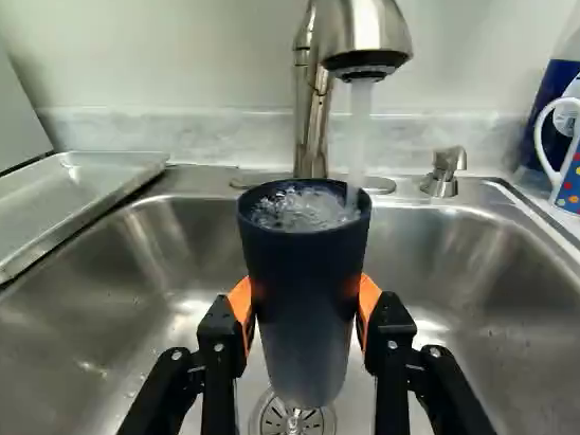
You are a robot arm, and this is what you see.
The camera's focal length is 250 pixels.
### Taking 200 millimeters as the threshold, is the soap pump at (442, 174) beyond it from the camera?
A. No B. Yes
B

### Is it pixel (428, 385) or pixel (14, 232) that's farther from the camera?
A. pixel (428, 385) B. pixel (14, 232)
B

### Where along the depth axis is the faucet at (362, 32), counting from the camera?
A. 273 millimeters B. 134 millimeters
B

